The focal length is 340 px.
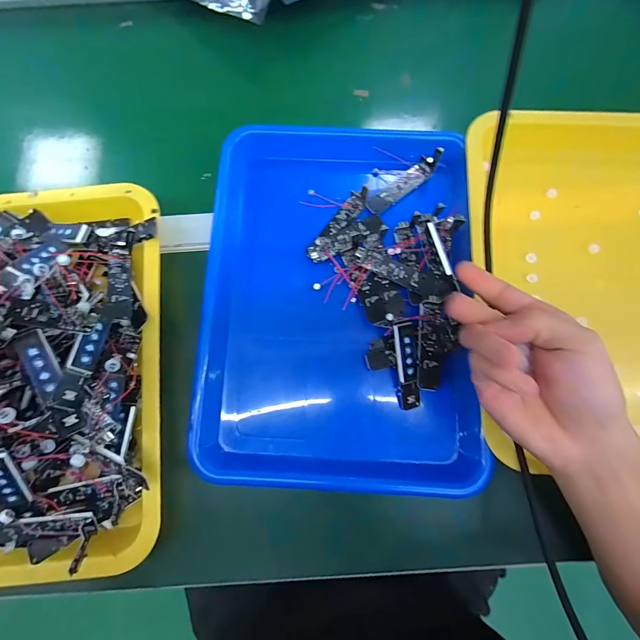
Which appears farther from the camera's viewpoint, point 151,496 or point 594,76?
point 594,76

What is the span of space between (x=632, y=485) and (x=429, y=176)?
0.291 m

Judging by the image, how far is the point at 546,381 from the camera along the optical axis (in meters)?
0.208

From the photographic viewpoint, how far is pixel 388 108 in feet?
1.551

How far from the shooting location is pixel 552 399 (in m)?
0.207

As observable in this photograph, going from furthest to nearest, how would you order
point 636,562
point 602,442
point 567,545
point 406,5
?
point 406,5
point 567,545
point 636,562
point 602,442

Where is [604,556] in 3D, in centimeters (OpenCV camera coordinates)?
(20.5, 17.1, 24.4)

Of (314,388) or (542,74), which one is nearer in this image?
(314,388)

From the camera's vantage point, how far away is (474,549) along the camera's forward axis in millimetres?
285

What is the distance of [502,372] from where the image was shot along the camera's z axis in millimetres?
195

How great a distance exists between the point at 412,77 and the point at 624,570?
0.539 metres

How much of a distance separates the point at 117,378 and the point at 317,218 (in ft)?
0.749

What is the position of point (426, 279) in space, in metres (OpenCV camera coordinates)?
(0.098, -0.038, 0.312)

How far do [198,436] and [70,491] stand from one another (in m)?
0.100

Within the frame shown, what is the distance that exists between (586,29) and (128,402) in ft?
2.525

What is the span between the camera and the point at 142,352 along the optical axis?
0.935ft

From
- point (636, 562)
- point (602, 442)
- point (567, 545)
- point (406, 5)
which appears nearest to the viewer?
point (602, 442)

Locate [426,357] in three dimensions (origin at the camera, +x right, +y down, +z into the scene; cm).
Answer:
(9.1, 3.2, 29.0)

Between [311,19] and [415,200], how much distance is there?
305 millimetres

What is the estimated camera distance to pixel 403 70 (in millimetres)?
441

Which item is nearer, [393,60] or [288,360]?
[288,360]

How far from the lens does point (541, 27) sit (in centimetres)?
52.2

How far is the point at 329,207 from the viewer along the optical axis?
331 millimetres
